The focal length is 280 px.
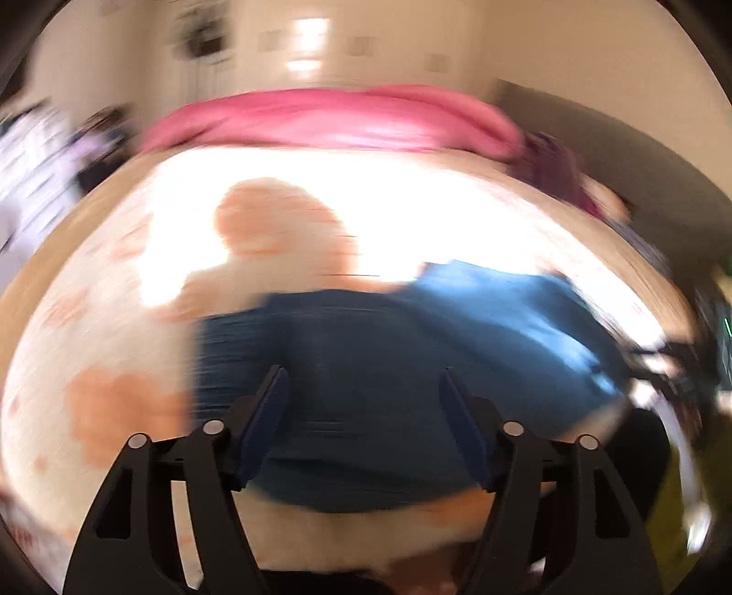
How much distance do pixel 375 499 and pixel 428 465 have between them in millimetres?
42

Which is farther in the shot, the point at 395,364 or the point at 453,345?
the point at 453,345

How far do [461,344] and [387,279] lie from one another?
0.112 m

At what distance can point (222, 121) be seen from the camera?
633 millimetres

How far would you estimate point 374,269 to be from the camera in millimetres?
317

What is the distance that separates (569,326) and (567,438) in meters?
0.152

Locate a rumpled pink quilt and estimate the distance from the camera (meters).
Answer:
[330,117], 0.726 meters

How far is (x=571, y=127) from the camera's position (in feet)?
3.625

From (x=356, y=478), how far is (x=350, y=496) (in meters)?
0.012

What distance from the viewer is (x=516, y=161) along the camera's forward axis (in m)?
1.007

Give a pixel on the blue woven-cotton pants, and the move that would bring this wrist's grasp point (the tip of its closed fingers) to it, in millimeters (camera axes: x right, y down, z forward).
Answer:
[389, 366], offset (19, 14, 74)

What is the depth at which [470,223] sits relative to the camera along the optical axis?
46.8 cm

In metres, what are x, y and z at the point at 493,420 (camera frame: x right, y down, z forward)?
(0.040, 0.037, 0.075)

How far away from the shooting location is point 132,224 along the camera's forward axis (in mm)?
310

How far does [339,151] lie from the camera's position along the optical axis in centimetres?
72.2

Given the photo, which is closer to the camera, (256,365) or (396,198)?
(256,365)

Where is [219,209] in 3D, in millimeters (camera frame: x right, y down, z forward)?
(-216, -136, 365)

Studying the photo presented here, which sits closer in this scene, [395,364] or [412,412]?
[412,412]

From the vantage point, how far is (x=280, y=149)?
663mm
